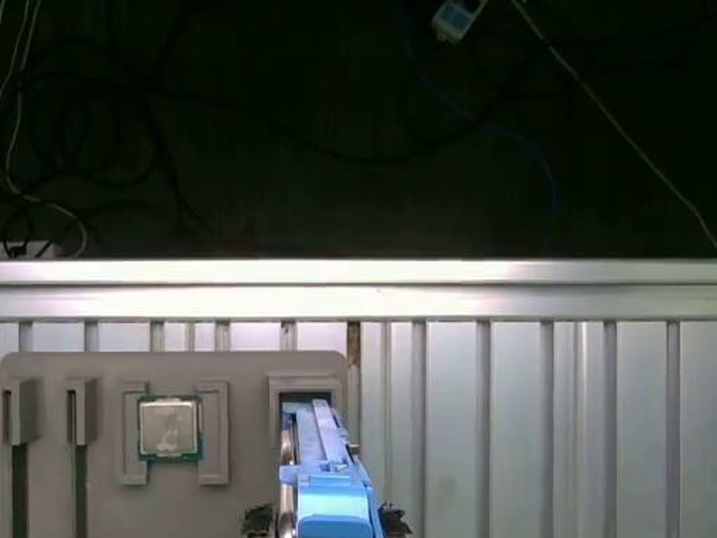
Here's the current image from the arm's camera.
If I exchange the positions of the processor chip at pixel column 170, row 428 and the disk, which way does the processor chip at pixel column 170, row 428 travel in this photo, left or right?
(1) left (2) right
(2) right
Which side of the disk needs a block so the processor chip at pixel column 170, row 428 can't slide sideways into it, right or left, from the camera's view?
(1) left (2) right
(1) left
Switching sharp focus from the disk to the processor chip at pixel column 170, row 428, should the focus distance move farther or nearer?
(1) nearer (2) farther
(2) farther
